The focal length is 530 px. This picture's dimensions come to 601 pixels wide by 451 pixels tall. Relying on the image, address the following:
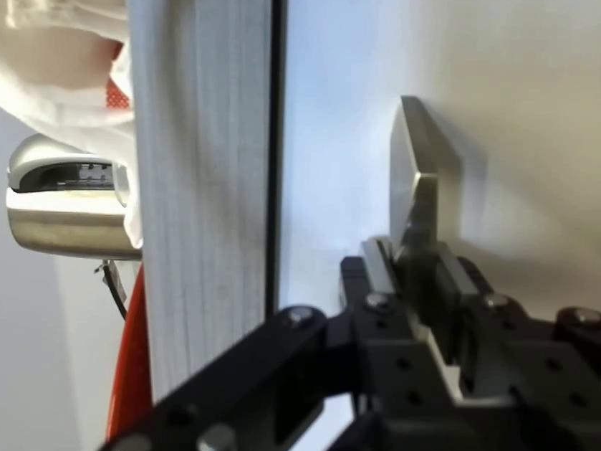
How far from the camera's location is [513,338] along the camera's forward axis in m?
0.115

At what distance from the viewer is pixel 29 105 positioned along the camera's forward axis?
0.711 ft

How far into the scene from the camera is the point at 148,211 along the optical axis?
155 millimetres

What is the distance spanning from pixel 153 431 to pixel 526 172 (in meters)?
0.125

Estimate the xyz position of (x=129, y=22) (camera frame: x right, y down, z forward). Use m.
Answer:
(-0.045, -0.053, 0.137)

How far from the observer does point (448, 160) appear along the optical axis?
156 mm

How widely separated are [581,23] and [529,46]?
0.014 meters

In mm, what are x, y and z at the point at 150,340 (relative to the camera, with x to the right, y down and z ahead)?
(-48, 37, 171)

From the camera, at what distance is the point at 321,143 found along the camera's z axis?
0.153 meters

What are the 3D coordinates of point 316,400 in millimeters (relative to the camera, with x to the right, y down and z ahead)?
(4, 40, 122)

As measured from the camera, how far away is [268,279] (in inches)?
6.60

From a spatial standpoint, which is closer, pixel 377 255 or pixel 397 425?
pixel 397 425

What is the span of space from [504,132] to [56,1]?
17.2 cm

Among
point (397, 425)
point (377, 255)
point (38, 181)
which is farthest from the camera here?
point (38, 181)

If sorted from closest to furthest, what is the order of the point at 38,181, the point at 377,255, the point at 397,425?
the point at 397,425, the point at 377,255, the point at 38,181

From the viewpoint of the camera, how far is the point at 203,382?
0.098 meters

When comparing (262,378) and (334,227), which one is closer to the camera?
(262,378)

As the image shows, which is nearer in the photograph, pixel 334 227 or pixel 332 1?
pixel 332 1

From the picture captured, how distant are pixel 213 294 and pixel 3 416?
961mm

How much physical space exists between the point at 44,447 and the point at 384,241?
3.321ft

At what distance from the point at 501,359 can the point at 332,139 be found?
75 mm

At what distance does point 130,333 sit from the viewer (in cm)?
22.9

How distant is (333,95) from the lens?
149mm
